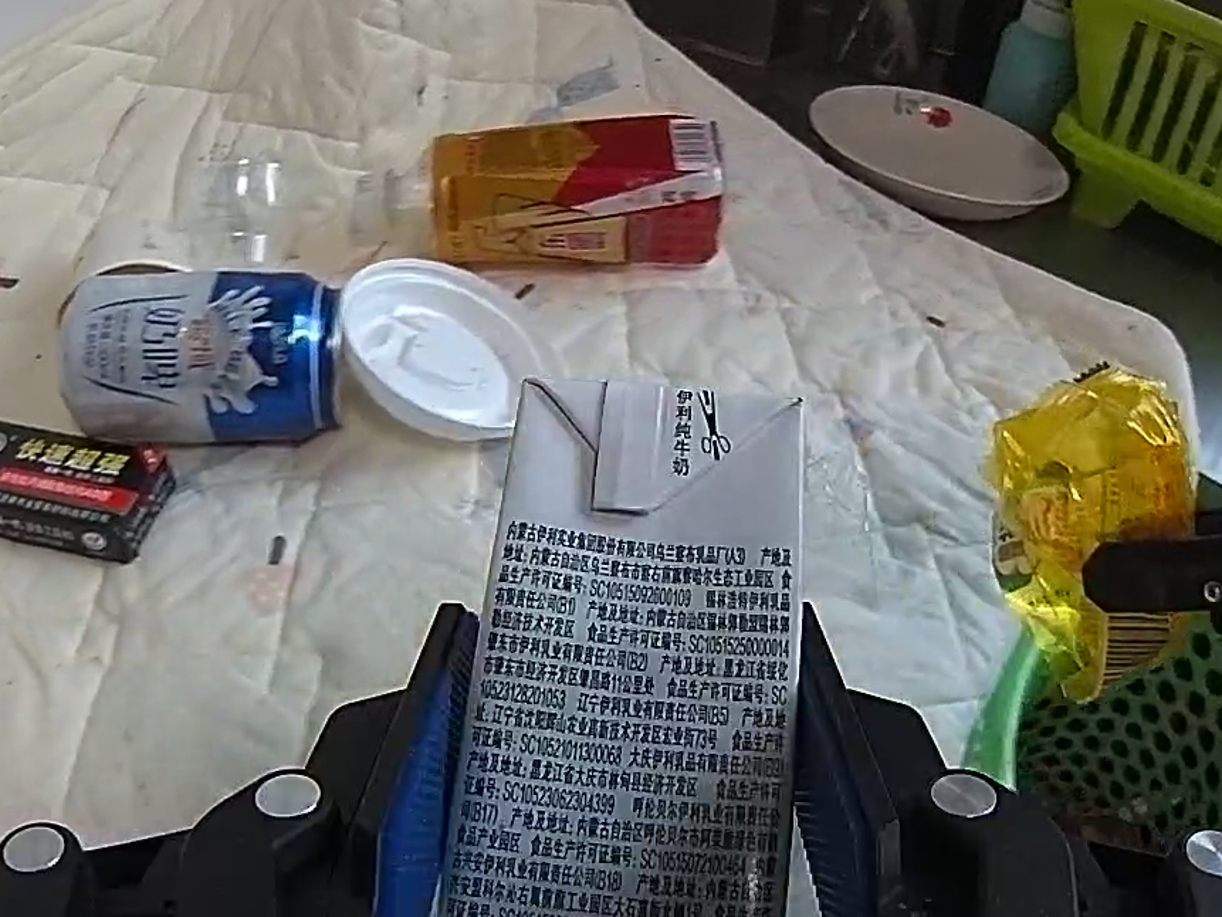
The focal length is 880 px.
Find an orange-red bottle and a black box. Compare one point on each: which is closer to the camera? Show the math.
Orange-red bottle: pixel (576, 190), depth ≈ 39.4 cm
Black box: pixel (46, 483), depth ≈ 27.9 cm
Depths: 27.9 < 39.4
Closer: black box
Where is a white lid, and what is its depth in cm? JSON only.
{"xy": [426, 348], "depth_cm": 34.8}
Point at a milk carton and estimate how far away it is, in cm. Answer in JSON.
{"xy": [619, 767], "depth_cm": 9.5}
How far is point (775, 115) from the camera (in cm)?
63.1
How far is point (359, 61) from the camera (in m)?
0.430
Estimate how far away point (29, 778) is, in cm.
21.3
